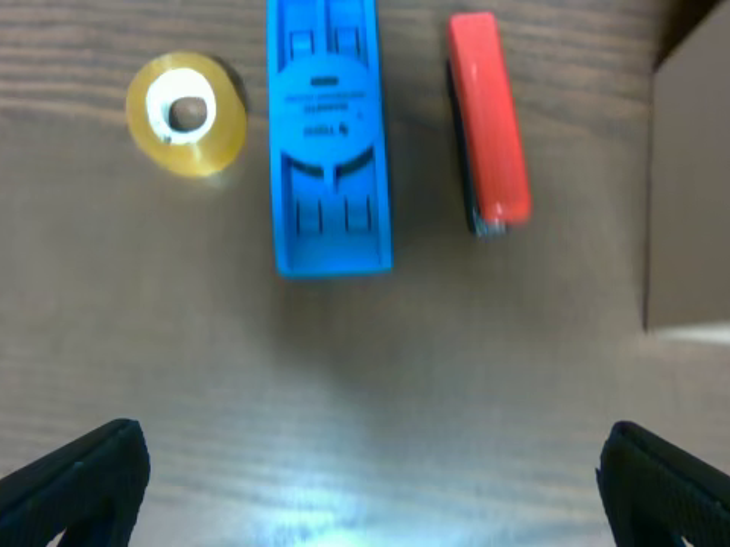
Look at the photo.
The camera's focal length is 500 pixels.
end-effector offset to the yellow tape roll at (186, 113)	9.2 centimeters to the left, then 3.6 centimeters up, then 18.7 centimeters forward
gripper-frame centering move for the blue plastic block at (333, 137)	1.5 centimeters to the left, then 3.1 centimeters up
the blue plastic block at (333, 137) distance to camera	21.7 centimeters
